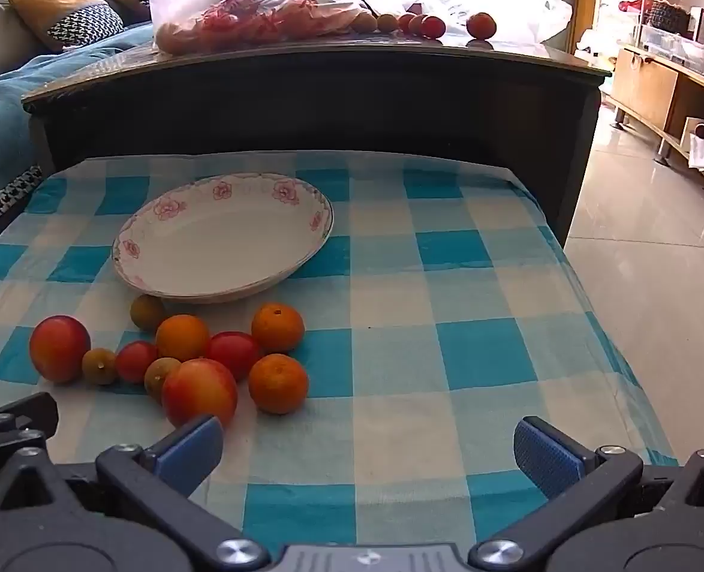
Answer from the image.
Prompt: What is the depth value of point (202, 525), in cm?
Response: 6.1

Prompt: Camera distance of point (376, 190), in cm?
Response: 44.3

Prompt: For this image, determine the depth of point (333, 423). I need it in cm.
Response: 24.0

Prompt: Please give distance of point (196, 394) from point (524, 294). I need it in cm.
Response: 23.4

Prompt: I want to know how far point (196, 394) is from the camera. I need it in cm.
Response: 21.3

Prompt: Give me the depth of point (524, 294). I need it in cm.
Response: 31.2

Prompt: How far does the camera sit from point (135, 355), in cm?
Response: 25.2

